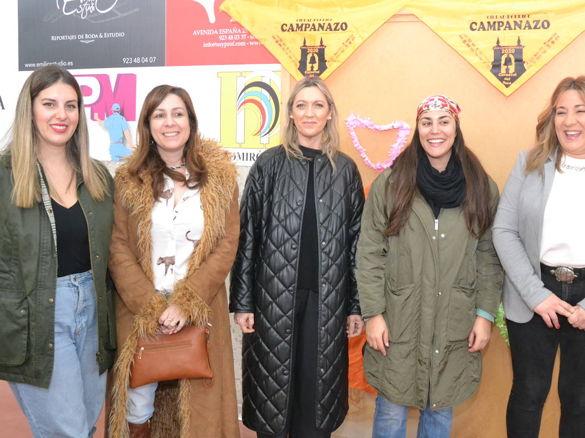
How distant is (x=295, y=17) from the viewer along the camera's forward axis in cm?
287

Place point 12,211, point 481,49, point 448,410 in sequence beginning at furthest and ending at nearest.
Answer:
point 481,49 → point 448,410 → point 12,211

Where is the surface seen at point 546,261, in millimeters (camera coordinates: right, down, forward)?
(1021, 170, 2001)

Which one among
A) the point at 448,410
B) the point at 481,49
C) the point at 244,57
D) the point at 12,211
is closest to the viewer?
the point at 12,211

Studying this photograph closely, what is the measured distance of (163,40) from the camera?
3.24m

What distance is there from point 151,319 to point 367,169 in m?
1.47

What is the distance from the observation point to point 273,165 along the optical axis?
2.22 m

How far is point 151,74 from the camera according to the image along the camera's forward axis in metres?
3.28

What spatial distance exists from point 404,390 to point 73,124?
1.62m

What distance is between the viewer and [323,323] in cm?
214

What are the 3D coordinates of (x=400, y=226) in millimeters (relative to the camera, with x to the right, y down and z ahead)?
(432, 32, 2013)

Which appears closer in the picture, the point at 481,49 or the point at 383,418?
the point at 383,418

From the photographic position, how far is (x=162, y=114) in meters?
2.06

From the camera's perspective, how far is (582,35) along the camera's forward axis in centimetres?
245

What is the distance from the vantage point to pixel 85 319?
1899 millimetres

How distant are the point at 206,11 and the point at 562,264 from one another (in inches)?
95.0

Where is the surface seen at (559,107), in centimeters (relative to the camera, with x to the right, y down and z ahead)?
(110, -46, 204)

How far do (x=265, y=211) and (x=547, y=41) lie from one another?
1.65 meters

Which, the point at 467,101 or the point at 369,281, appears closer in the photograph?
the point at 369,281

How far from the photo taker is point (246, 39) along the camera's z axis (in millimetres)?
3034

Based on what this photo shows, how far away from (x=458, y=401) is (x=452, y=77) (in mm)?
1631

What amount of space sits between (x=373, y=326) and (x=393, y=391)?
0.27 m

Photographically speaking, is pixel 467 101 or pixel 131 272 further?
pixel 467 101
